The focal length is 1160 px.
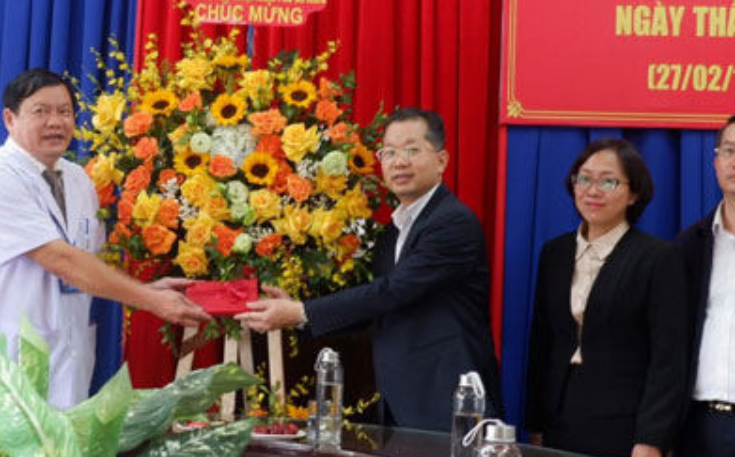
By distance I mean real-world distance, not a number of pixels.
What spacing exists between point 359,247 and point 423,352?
35 cm

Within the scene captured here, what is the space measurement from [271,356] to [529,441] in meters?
1.03

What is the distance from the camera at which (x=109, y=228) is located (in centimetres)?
334

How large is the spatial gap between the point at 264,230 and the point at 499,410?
0.78 metres

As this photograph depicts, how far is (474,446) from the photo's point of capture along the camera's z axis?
1952 millimetres

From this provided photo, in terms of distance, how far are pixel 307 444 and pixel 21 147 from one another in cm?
141

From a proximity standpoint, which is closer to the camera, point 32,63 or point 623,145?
point 623,145

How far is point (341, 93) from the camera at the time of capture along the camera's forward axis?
324cm

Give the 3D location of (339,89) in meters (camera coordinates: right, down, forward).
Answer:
(-0.08, -0.39, 3.21)

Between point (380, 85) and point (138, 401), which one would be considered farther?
point (380, 85)

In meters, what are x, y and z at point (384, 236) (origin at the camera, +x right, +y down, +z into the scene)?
(0.05, 0.02, 3.18)

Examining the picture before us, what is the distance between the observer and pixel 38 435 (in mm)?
735

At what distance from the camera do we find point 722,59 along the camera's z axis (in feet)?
11.8

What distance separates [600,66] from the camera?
3630 mm

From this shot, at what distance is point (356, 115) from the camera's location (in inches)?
147

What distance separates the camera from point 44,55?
399 cm

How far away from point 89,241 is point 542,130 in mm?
1456

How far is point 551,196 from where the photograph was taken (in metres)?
3.65

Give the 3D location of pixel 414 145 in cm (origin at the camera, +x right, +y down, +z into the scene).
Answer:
(12, -22, 303)

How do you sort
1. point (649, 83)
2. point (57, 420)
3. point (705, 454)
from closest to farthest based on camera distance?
point (57, 420) < point (705, 454) < point (649, 83)

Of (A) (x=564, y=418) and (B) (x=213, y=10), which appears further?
(B) (x=213, y=10)

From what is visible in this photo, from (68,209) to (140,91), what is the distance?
50 centimetres

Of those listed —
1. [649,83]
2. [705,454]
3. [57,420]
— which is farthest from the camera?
[649,83]
